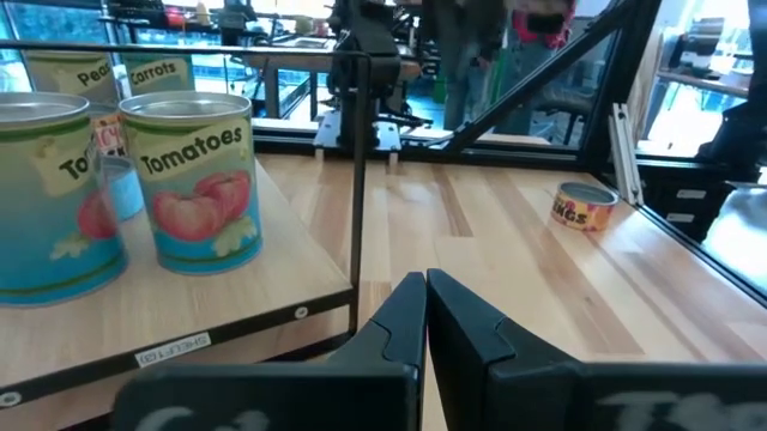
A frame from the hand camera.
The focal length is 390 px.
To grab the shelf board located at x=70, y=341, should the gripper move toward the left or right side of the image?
left
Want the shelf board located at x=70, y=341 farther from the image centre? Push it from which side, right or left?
right
